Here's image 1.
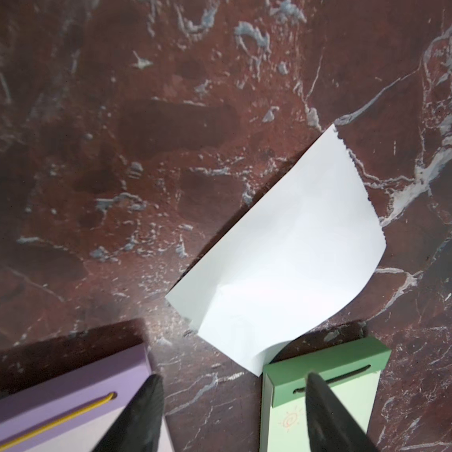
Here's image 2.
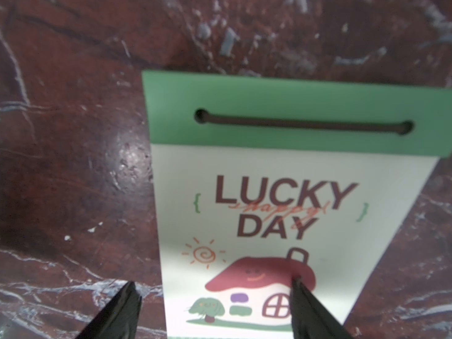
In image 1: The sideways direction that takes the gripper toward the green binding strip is right.
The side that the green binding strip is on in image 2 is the right.
